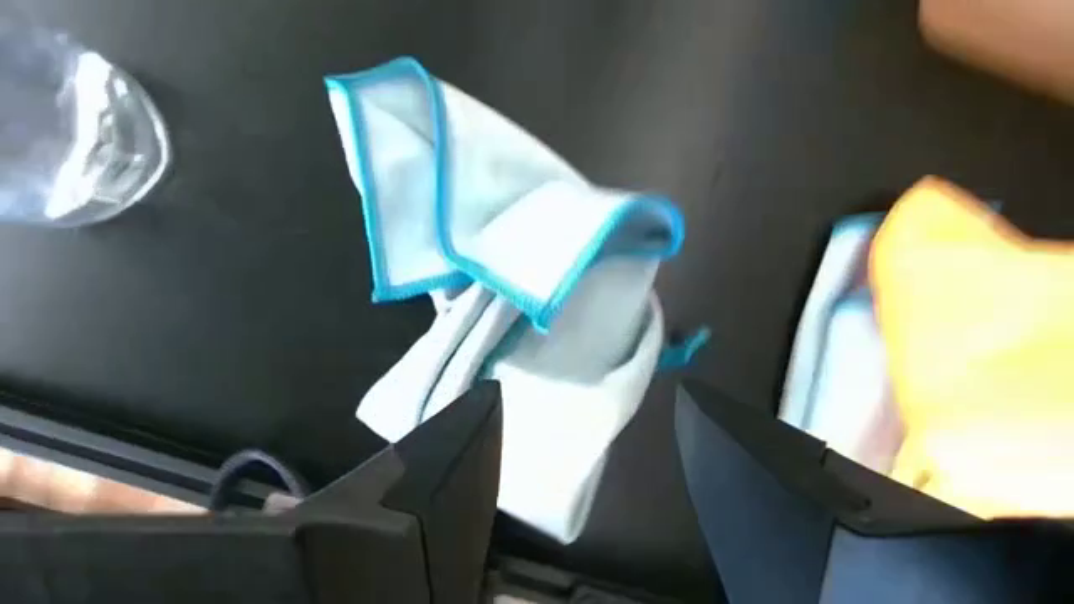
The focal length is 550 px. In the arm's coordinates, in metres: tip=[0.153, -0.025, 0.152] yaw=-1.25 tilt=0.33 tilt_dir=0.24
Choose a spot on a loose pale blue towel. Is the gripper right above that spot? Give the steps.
Loose pale blue towel: pixel (502, 302)
Where the gripper would land: (563, 352)
Gap right in the picture ≈ -0.023 m
Gap up in the picture ≈ 0.019 m
Picture right, in the arm's axes = (cos(yaw), sin(yaw)) = (cos(-1.25), sin(-1.25)) = (0.315, -0.949)
Picture up, in the arm's axes = (-sin(yaw), cos(yaw)) = (0.949, 0.315)
Move = gap right × picture right + gap up × picture up = -0.023 × (0.315, -0.949) + 0.019 × (0.949, 0.315) = (0.011, 0.028) m
New position = tip + move = (0.153, -0.025) + (0.011, 0.028) = (0.164, 0.003) m
Length of the move = √(0.011² + 0.028²) = 0.030 m
Lined up (within 0.02 m)? 0.030 ≥ 0.02, so no
